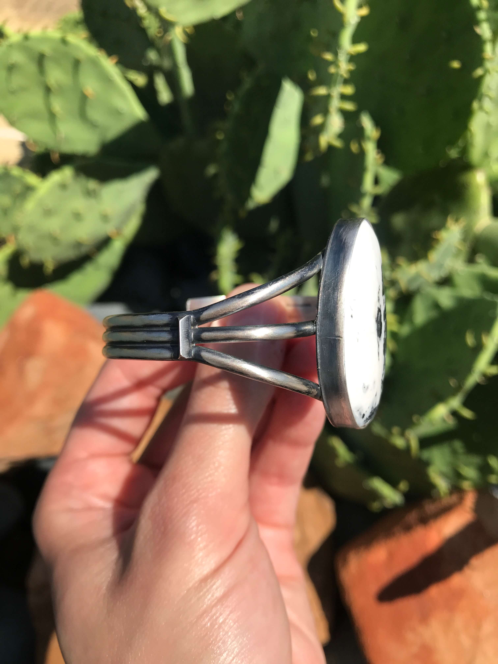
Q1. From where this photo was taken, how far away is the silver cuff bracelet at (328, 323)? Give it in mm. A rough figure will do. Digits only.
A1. 128

